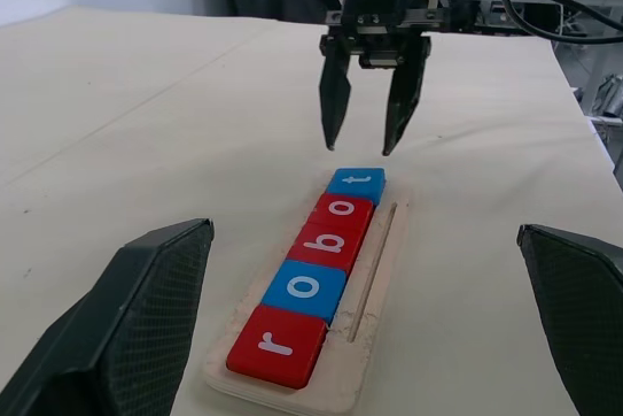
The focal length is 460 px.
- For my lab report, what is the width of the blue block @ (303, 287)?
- 3 cm wide.
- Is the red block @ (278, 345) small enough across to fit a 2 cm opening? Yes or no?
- no
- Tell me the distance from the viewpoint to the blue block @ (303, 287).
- Close to 21 cm.
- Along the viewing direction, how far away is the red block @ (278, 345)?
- Estimated at 18 cm.
